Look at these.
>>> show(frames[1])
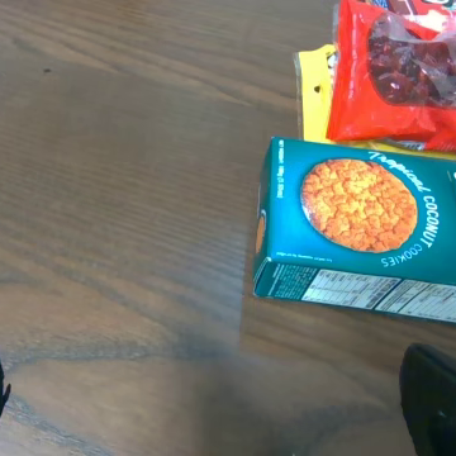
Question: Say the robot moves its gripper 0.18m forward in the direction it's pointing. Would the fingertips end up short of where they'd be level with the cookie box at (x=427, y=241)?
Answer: No.

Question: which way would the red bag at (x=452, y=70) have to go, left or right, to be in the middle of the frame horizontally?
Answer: Left.

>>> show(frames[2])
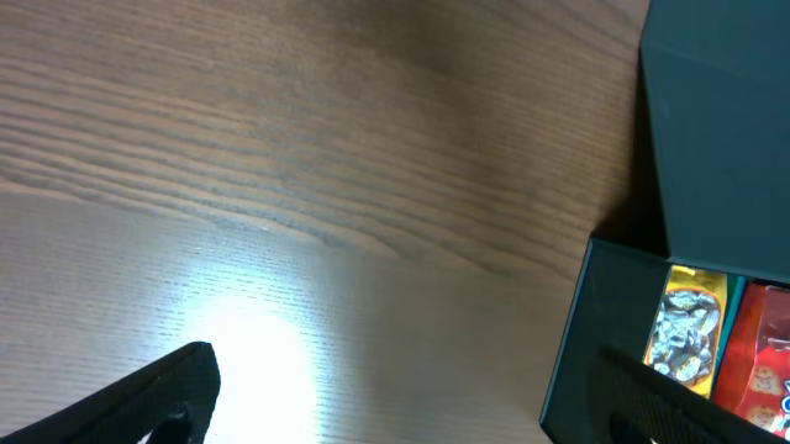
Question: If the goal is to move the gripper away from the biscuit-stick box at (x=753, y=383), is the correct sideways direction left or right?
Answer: Left.

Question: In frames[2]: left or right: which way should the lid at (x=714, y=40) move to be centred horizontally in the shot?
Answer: Left.

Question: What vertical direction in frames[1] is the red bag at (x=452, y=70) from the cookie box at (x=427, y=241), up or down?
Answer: Up.

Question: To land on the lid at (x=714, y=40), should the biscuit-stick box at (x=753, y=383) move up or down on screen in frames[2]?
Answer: Up.

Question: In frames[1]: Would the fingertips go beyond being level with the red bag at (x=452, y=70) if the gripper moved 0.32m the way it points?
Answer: Yes.

